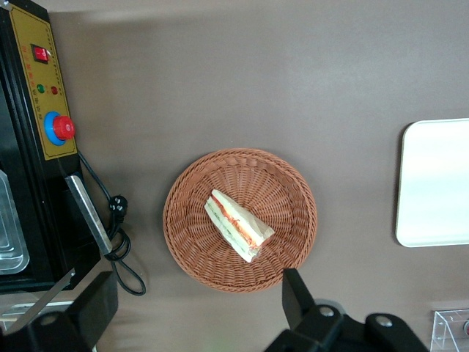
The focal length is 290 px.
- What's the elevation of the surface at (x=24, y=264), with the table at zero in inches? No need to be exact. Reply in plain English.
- Measured up from the table, the surface at (x=24, y=264) is at 5 inches.
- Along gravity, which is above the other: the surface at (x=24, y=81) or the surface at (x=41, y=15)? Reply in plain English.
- The one that's higher is the surface at (x=24, y=81).
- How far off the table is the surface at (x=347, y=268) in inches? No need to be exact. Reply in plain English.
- The surface at (x=347, y=268) is 0 inches above the table.
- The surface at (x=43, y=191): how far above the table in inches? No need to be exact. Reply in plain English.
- Measured up from the table, the surface at (x=43, y=191) is at 5 inches.
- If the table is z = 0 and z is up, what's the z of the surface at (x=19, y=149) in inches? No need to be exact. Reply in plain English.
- Measured up from the table, the surface at (x=19, y=149) is at 5 inches.
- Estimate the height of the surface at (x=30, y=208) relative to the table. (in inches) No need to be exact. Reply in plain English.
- Relative to the table, the height of the surface at (x=30, y=208) is 5 inches.
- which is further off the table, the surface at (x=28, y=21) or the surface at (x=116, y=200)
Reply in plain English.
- The one that's higher is the surface at (x=28, y=21).
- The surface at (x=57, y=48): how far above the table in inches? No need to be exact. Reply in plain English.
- Relative to the table, the height of the surface at (x=57, y=48) is 0 inches.
